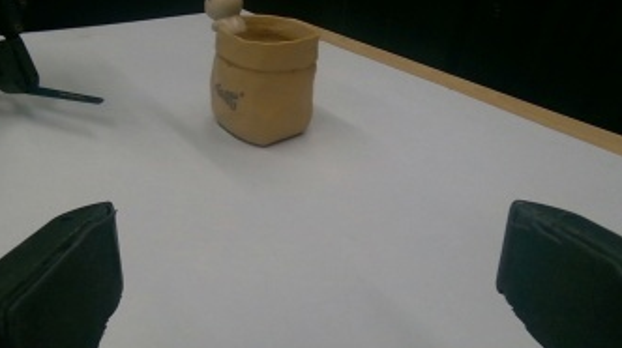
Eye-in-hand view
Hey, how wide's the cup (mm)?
~74 mm
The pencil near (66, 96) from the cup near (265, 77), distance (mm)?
~173 mm
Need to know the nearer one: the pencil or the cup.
the cup
